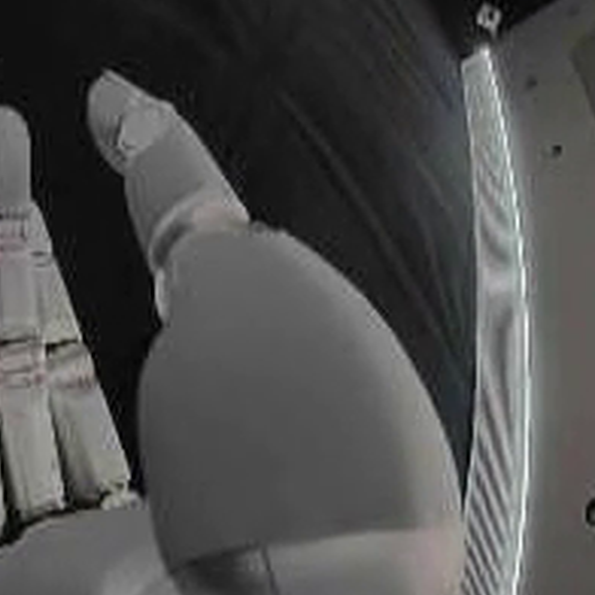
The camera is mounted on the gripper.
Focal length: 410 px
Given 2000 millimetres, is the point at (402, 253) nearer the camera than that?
yes
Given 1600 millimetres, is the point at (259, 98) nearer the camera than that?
yes
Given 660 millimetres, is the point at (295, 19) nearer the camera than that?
no
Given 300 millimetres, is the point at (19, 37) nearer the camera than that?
no
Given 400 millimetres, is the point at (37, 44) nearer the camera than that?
no
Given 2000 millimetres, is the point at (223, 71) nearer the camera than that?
yes
